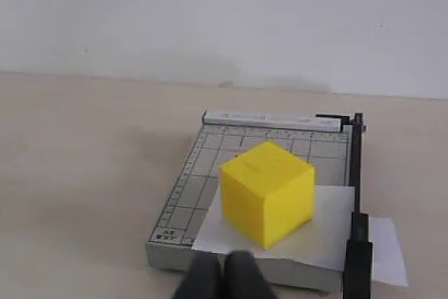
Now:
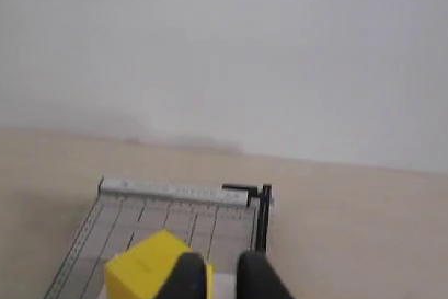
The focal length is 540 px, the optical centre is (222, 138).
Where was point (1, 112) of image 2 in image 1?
[108, 64]
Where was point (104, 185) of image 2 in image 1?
[207, 117]
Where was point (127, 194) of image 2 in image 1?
[228, 124]
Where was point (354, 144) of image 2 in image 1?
[444, 76]
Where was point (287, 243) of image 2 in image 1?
[380, 166]
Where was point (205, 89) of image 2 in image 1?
[294, 29]
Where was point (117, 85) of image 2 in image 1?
[212, 32]
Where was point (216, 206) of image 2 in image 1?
[311, 132]
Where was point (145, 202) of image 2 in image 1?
[245, 130]
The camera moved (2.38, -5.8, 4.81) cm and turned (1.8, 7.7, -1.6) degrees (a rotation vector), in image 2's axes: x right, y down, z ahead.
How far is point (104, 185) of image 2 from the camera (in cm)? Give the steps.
In image 1: (207, 117)
Lens distortion: small
With the camera's turn undone = (207, 117) rotated by (-1.8, -7.7, 1.6) degrees = (134, 132)
Disparity in y = 132 - 185 = -53 px
Pixels from centre = 132 - 138 = -6 px
Depth = (focal length · move down - pixels from centre · move ahead) / disparity = (540 · (-5.8) - (-6) · 4.81) / (-53) = (-3132 - (-28.86)) / (-53) = -3103.14 / (-53) = 58.5 cm
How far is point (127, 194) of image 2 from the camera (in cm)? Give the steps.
In image 1: (228, 124)
Lens distortion: small
With the camera's turn undone = (228, 124) rotated by (-1.8, -7.7, 1.6) degrees = (155, 140)
Disparity in y = 140 - 194 = -54 px
Pixels from centre = 140 - 138 = 2 px
Depth = (focal length · move down - pixels from centre · move ahead) / disparity = (540 · (-5.8) - 2 · 4.81) / (-54) = (-3132 - 9.62) / (-54) = -3141.62 / (-54) = 58.2 cm
